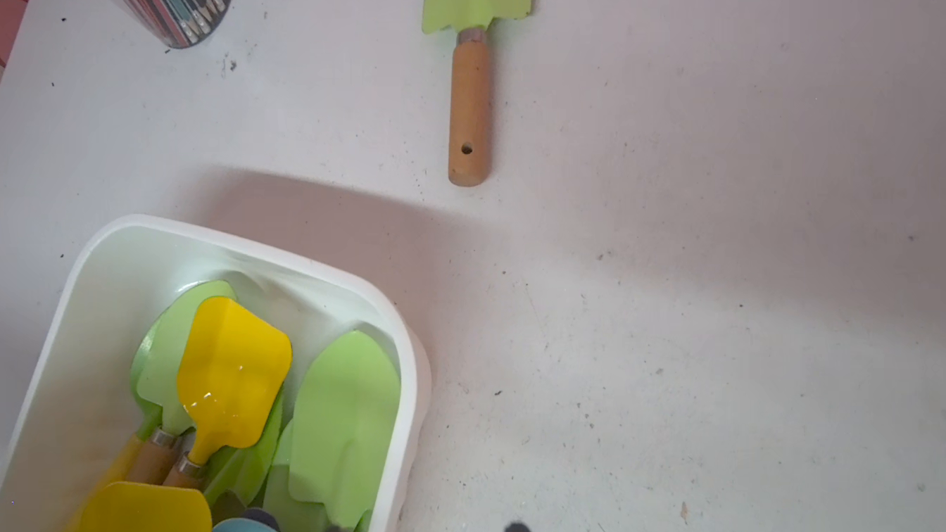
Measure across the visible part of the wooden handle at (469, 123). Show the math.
True span: about 9.1 cm
Opposite edges: (469, 29), (469, 186)
Apparent span = 186 - 29 = 157 px
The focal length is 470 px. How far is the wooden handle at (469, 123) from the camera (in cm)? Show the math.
Distance = focal length * true span / apparent span = 470 * 9.1 / 157 = 27.2 cm
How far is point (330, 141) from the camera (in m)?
0.339
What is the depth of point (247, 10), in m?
0.391
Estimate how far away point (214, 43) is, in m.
0.397
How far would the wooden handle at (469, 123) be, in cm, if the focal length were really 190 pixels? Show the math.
Distance = focal length * true span / apparent span = 190 * 9.1 / 157 = 11.0 cm
